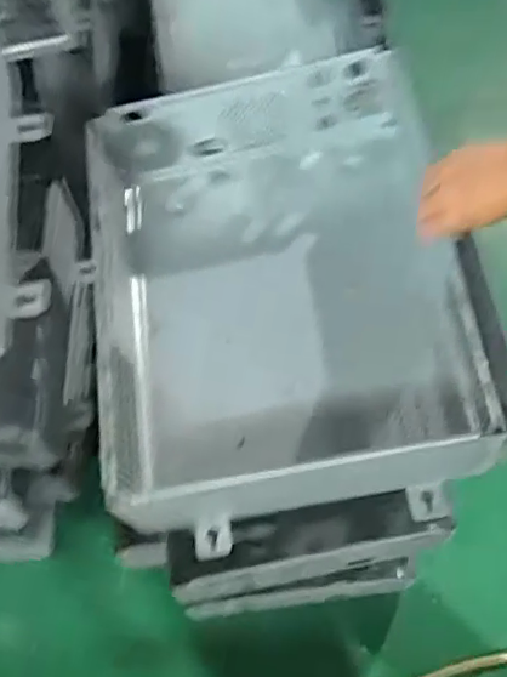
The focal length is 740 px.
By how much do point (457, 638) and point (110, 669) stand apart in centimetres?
52.0

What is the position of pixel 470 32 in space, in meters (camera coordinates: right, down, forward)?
(0.449, -0.628, 1.562)

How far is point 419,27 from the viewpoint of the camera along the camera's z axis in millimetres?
1518

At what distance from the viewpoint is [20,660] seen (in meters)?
1.07

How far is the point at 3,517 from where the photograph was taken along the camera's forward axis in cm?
86.8

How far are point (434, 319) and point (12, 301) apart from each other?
39.0cm

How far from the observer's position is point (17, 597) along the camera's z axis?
1.10m

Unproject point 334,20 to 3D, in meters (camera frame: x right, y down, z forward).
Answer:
(0.142, -0.549, 1.323)

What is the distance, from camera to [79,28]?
94.9cm

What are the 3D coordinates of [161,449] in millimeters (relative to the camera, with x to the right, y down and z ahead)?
(-87, 108, 704)

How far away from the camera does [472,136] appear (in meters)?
1.70

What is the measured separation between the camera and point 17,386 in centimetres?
84.9

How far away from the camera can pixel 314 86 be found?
2.573ft

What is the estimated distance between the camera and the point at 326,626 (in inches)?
41.56
